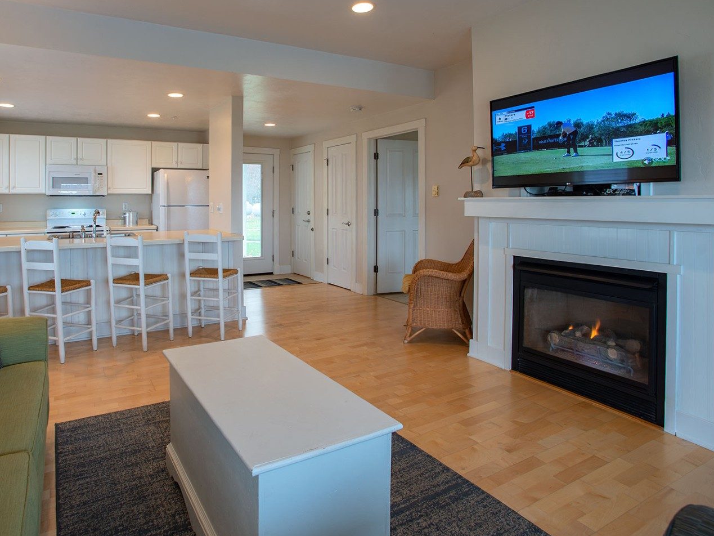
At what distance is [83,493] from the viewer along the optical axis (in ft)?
6.30

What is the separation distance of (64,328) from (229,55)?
2705 millimetres

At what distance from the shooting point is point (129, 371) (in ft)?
11.1

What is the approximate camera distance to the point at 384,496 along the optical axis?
1582mm

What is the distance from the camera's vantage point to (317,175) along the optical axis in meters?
7.50

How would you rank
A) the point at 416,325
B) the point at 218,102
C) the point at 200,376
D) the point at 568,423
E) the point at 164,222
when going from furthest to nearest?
1. the point at 164,222
2. the point at 218,102
3. the point at 416,325
4. the point at 568,423
5. the point at 200,376

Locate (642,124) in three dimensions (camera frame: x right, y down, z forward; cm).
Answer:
(144, -73, 277)

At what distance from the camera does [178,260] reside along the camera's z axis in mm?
4665

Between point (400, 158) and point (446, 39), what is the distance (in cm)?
244

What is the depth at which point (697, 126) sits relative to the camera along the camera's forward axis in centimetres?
268

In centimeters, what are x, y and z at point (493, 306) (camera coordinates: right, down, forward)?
(95, 27, 376)

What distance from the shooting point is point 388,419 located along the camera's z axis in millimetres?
1596

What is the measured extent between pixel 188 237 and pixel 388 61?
2.50 metres

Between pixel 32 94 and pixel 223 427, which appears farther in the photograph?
pixel 32 94

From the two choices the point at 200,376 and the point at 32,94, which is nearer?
the point at 200,376

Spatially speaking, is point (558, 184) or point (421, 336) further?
point (421, 336)

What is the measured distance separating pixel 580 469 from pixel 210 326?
11.2 feet

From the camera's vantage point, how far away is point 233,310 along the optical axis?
4904 millimetres

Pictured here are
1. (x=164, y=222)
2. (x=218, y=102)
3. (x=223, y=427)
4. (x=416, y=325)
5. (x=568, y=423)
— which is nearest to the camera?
(x=223, y=427)

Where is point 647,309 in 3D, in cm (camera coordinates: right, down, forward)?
(151, 22, 287)

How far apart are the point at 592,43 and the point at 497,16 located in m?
0.83

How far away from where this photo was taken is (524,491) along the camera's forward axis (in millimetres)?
2141

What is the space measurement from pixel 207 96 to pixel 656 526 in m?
4.71
